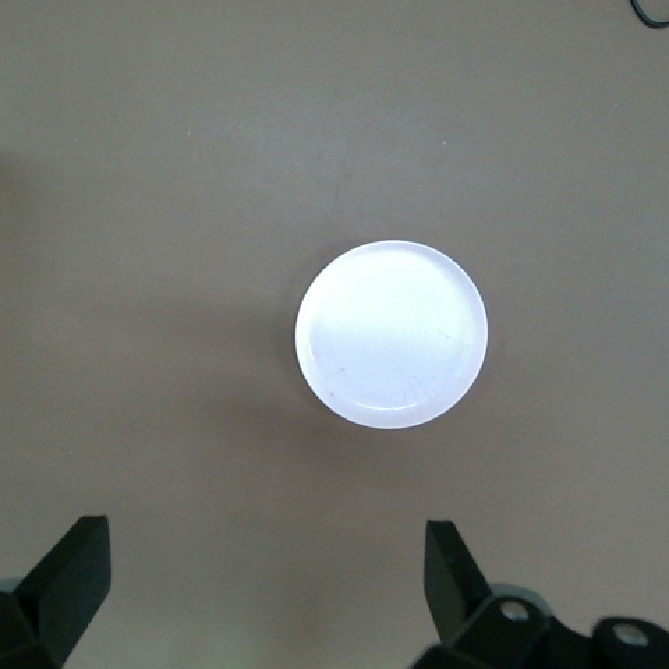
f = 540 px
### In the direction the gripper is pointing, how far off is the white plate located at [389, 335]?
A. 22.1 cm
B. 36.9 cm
B

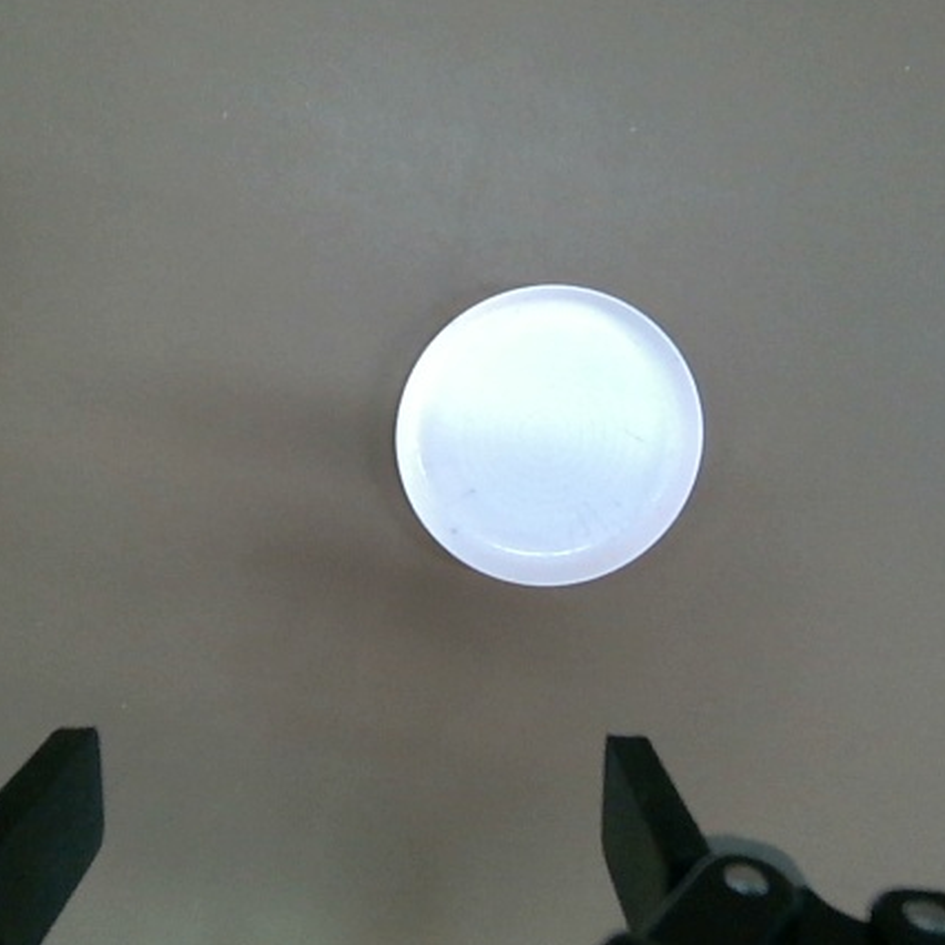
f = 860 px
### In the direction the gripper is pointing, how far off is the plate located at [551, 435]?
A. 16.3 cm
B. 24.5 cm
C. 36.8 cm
C

